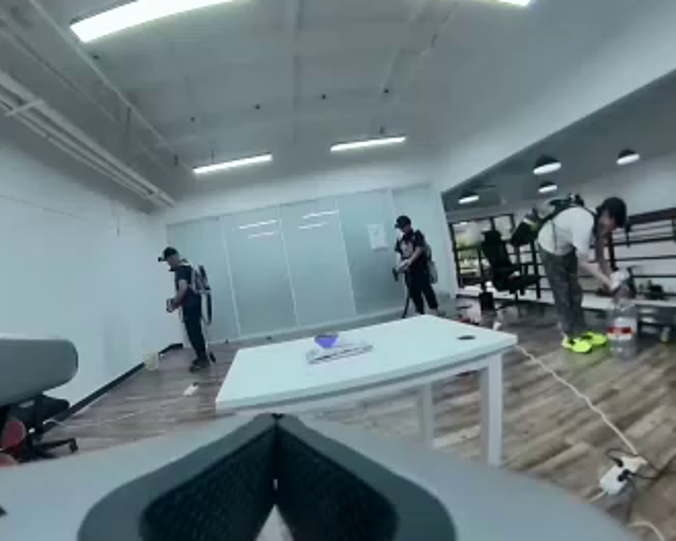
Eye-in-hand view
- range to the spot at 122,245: 148 in
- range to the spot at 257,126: 177 in
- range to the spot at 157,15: 55 in
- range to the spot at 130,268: 154 in
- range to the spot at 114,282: 134 in
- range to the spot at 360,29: 126 in
